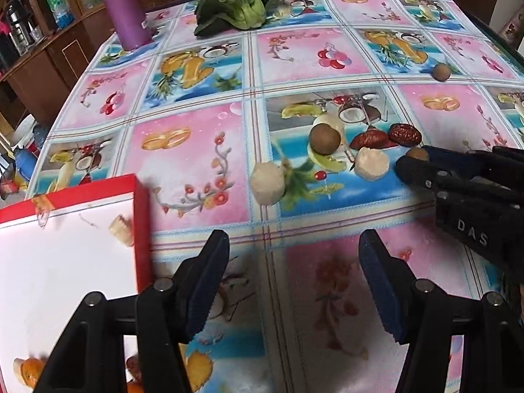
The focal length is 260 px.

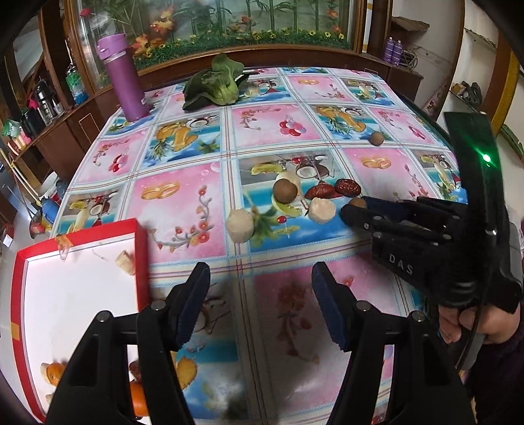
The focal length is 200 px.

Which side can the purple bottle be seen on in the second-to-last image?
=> Left.
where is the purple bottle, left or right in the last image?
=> Left.
